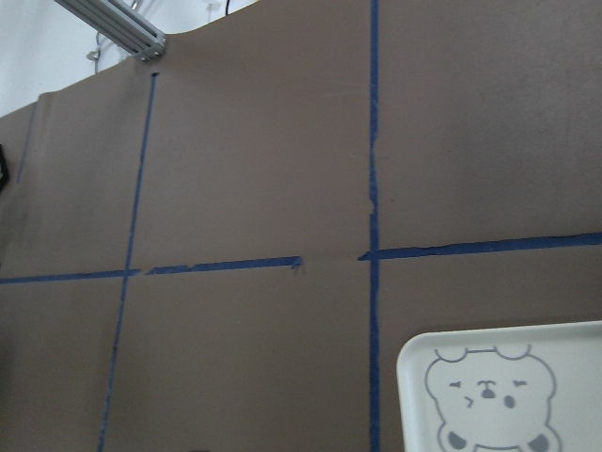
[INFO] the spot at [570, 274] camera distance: 358 mm.
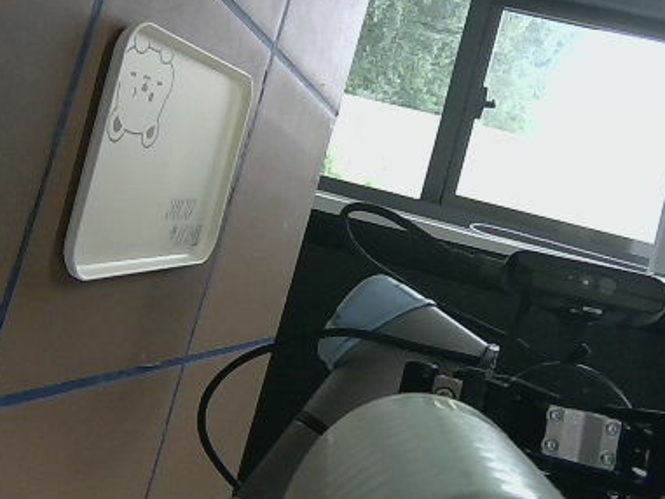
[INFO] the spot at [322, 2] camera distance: 1143 mm.
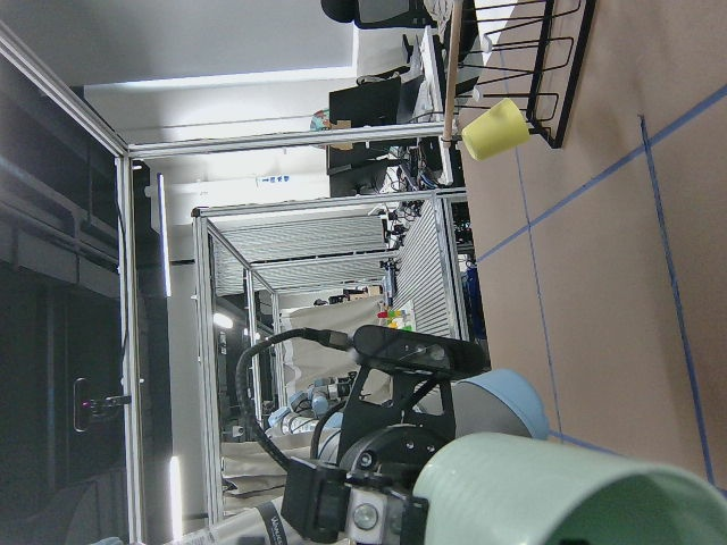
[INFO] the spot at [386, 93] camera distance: 2234 mm.
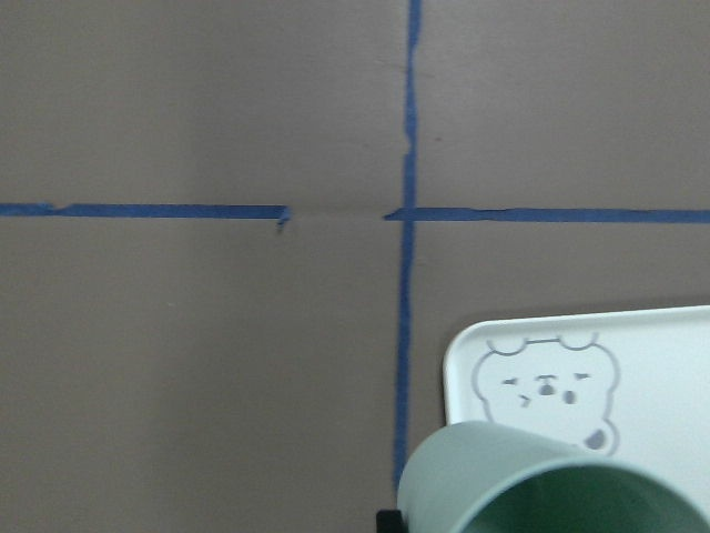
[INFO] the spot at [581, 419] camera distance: 365 mm.
